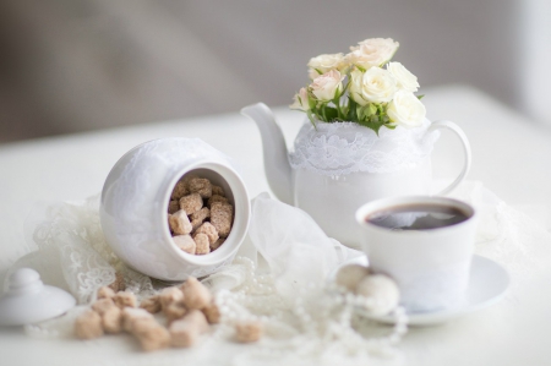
The width across the white ceramic jar works out to 121 mm.
The estimated distance from the white saucer @ (476, 293) to the white teapot @ (349, 167) is 181 mm.
The estimated length of the pile of brown sugar cubes @ (143, 323) is 141 mm.
